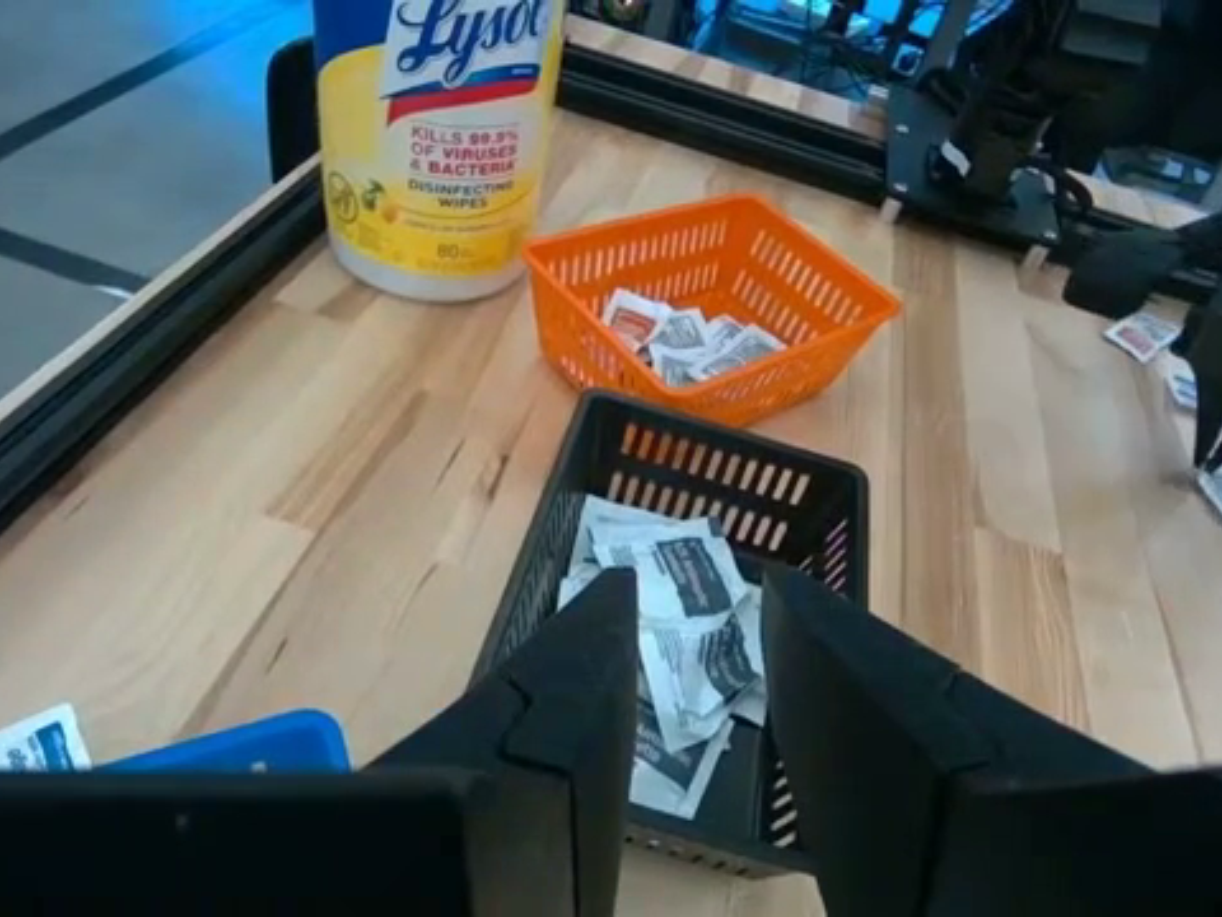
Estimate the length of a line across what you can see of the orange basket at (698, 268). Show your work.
True span ≈ 17.1 cm
Edges: (540, 351), (876, 280)
Apparent span = √((876 - 540)² + (351 - 280)²) = 343 px
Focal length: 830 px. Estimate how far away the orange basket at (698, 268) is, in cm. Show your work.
Depth = focal length · true span / apparent span = 830 · 17.1 / 343 = 41.4 cm
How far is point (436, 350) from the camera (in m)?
0.400
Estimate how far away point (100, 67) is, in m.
2.248
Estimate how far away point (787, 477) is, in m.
0.330
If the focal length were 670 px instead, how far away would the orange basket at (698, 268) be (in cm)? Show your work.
Depth = focal length · true span / apparent span = 670 · 17.1 / 343 = 33.4 cm
